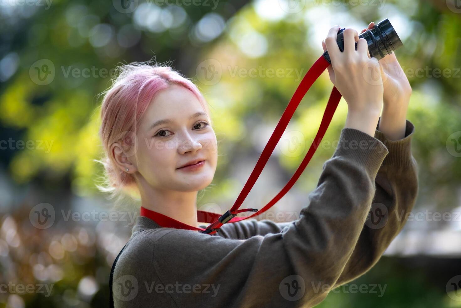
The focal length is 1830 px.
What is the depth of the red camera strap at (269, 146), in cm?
299.6
